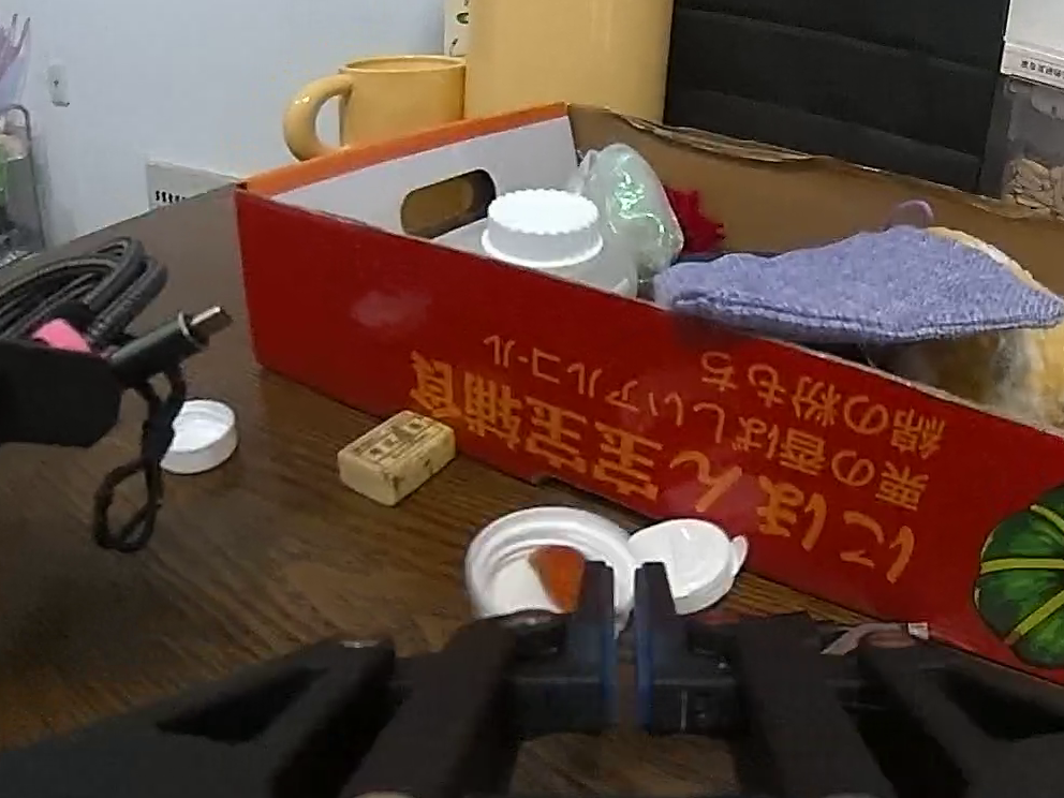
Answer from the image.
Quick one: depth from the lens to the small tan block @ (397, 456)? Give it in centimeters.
22.8 cm
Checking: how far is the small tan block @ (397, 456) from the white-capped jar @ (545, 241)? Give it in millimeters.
82 mm
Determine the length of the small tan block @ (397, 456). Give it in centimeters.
3.5 cm
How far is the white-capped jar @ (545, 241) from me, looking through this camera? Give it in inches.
9.9 in
